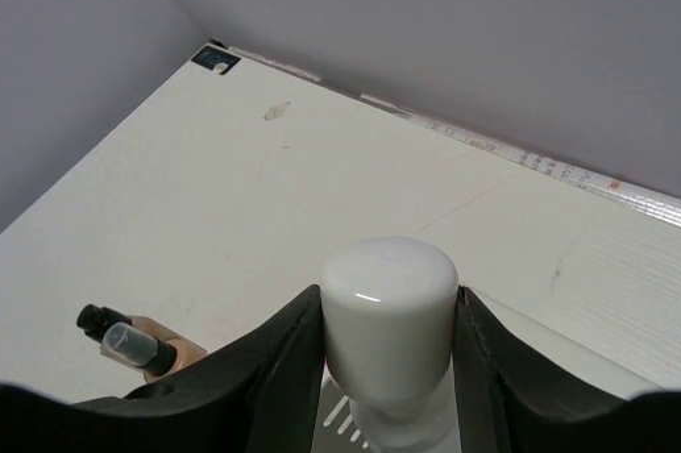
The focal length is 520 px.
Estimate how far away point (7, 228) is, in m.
0.700
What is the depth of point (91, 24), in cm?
69.0
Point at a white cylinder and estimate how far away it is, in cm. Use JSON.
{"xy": [390, 287], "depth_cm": 11.9}
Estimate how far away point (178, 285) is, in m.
0.476
